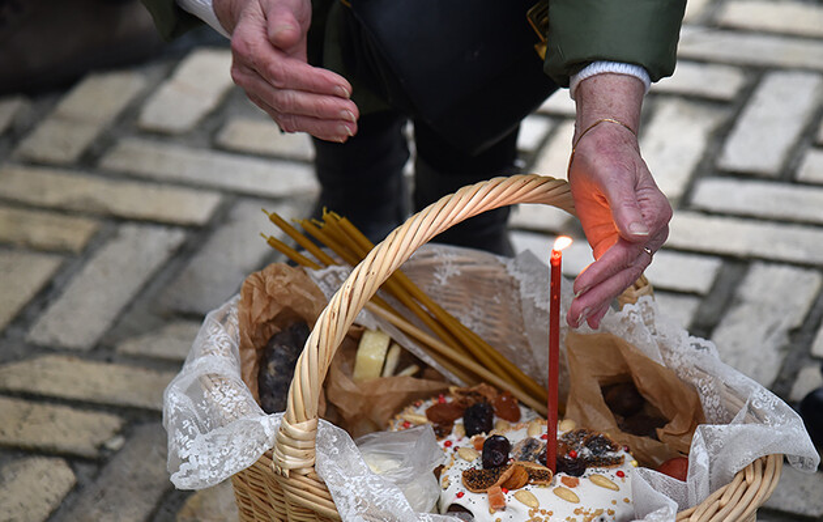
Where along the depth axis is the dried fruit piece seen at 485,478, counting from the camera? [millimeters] 1001 mm
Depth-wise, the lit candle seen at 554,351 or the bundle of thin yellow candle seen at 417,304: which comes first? The lit candle
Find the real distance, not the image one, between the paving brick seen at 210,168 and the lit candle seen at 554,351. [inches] 26.2 in
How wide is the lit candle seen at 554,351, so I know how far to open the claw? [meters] 0.006 m
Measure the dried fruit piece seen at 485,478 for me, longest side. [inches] 1.2 in
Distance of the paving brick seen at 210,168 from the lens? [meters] 1.555 m
